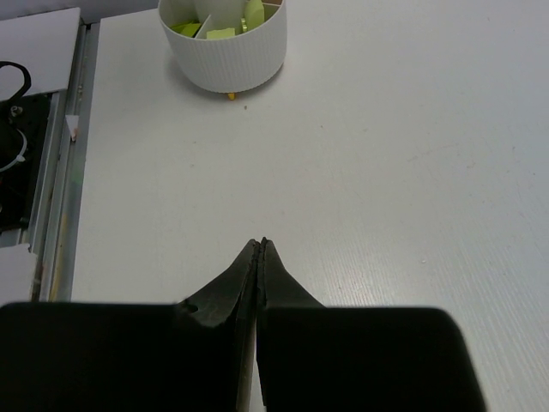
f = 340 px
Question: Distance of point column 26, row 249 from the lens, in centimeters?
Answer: 36.0 cm

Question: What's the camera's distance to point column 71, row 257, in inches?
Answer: 14.1 in

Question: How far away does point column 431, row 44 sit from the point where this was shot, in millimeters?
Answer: 458 mm

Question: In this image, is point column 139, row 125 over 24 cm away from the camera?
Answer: Yes

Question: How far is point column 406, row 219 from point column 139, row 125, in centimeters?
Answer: 34.5 cm

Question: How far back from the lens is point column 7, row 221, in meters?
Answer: 0.372 m

